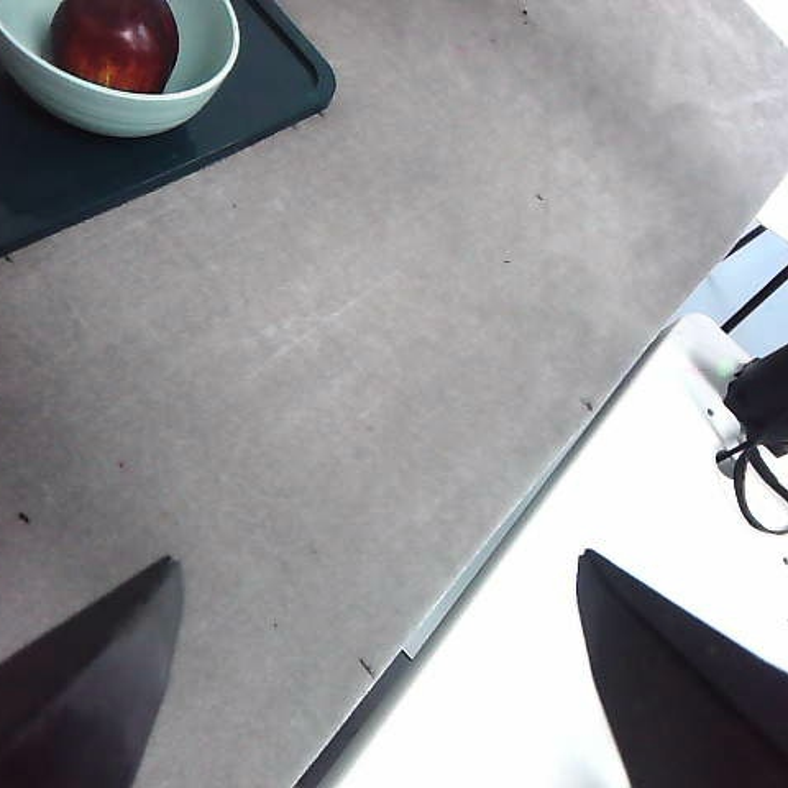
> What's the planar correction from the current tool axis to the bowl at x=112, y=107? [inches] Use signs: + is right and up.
[-5.0, 2.9]
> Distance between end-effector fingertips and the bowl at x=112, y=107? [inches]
12.0
